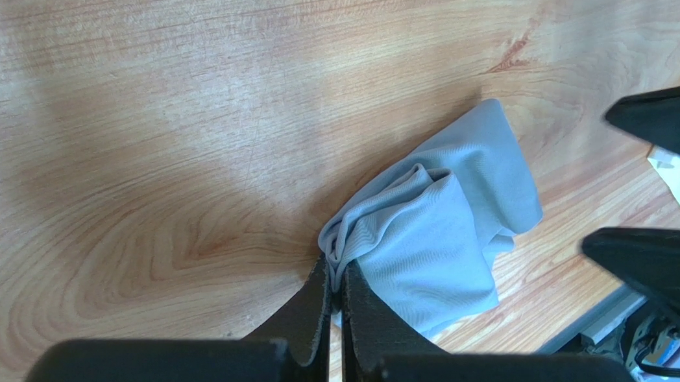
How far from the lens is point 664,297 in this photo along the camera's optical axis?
135 mm

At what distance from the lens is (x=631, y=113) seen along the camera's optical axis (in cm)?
17.5

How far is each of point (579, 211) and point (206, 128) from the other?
22.5 centimetres

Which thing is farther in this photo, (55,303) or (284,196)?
(284,196)

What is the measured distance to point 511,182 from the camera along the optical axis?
0.16 m

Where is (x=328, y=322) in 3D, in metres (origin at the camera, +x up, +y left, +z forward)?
(-0.028, 0.002, 0.088)

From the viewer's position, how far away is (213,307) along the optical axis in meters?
0.13

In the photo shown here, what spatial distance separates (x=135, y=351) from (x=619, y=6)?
245 millimetres

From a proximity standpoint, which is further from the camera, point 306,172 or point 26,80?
point 306,172

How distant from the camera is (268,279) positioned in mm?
142

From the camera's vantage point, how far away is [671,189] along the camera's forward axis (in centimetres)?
31.5

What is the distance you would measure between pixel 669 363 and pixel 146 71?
21.30 inches

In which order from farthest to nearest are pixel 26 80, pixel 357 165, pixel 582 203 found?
pixel 582 203 > pixel 357 165 > pixel 26 80

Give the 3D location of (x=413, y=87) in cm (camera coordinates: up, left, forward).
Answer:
(3.6, -2.6, 14.9)

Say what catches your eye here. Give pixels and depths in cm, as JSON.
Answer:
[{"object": "cloth", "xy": [446, 227], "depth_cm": 14.9}]

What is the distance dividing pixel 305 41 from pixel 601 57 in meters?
0.16

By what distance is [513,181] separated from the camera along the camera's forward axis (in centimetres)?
15.8

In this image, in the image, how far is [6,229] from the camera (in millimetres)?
97
